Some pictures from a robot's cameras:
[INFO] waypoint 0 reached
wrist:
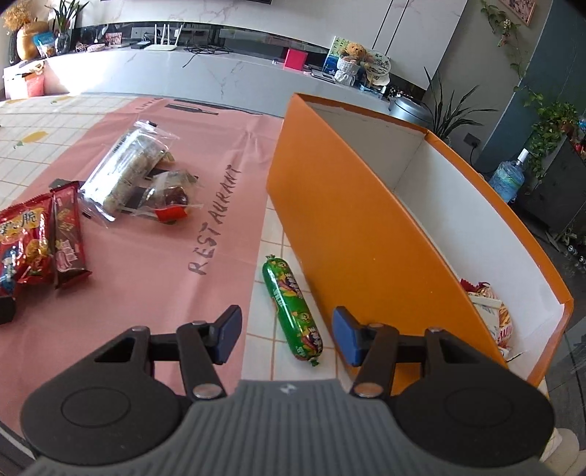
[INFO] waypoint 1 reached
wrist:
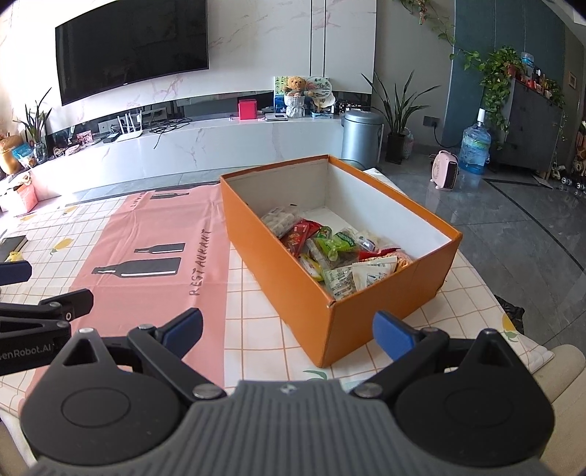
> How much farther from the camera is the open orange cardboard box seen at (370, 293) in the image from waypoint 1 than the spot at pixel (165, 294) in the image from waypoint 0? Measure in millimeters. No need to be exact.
47 mm.
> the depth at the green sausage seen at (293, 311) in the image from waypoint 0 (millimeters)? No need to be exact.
Roughly 189 mm.
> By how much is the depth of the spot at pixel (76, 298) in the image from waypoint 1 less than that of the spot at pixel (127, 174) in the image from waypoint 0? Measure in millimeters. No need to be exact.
72 mm.
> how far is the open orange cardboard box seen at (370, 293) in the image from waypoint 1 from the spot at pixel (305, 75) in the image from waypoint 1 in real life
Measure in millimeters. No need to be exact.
Roughly 1892 mm.
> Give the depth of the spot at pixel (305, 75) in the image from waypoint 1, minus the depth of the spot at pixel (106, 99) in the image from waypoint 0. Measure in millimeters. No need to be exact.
1265 mm.
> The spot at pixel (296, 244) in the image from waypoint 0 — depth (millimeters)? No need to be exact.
Roughly 248 mm.
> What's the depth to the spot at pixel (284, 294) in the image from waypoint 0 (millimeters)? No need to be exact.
Roughly 198 mm.
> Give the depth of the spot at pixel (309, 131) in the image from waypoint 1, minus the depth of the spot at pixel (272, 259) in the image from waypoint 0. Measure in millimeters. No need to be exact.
1463 mm.
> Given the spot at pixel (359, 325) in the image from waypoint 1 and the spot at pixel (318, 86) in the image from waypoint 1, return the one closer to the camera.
The spot at pixel (359, 325) in the image from waypoint 1.
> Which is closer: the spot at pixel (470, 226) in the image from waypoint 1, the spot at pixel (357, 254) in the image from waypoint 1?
The spot at pixel (357, 254) in the image from waypoint 1.
